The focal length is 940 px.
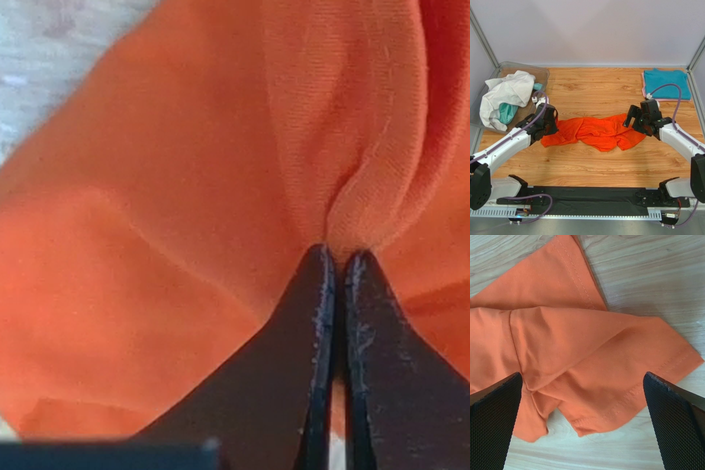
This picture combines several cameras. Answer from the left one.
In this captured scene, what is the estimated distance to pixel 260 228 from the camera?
16.7 cm

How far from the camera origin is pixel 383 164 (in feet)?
0.460

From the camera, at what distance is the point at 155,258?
0.182 meters

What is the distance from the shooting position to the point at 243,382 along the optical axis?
94mm

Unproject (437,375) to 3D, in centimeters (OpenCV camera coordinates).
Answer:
(2.0, 1.4, 9.4)

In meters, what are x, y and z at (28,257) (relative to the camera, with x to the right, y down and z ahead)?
(-0.038, 0.004, 0.181)

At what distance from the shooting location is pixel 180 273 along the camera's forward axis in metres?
0.182

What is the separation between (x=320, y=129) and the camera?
5.91 inches

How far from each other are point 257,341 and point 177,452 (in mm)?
71

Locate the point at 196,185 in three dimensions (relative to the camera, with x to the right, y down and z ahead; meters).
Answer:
(-0.006, -0.009, 0.174)

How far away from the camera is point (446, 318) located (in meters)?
0.216

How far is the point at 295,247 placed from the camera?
0.164 meters

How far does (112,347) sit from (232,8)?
7.1 centimetres

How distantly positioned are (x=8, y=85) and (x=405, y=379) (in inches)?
5.79

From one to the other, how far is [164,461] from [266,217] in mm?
135

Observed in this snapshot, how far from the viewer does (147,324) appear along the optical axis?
188 millimetres

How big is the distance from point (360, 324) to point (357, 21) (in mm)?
59

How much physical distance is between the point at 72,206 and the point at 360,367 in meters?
0.093
